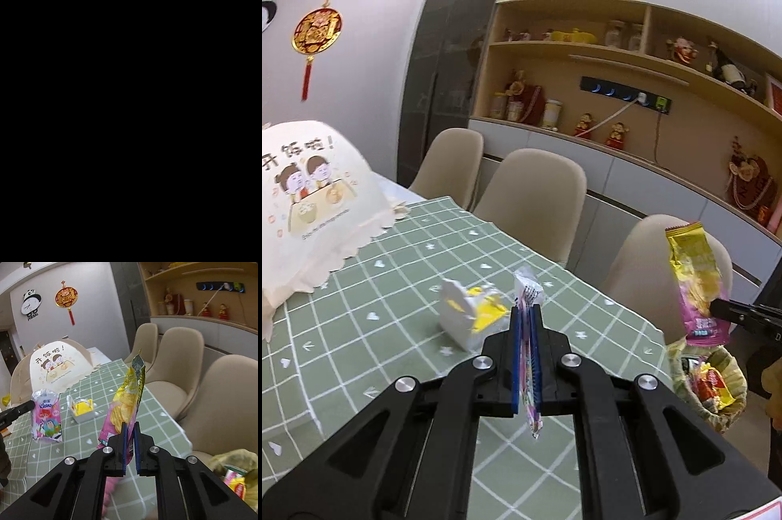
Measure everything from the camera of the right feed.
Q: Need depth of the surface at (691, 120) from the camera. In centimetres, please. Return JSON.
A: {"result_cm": 82.1}
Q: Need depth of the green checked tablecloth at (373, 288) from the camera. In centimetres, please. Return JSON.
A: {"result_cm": 29.9}
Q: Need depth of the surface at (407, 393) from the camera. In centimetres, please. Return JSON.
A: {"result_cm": 6.0}
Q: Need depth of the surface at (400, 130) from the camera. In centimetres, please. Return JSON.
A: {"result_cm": 159.0}
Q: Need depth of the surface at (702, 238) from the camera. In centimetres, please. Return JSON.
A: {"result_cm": 21.0}
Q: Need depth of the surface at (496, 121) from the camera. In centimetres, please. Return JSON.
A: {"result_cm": 113.1}
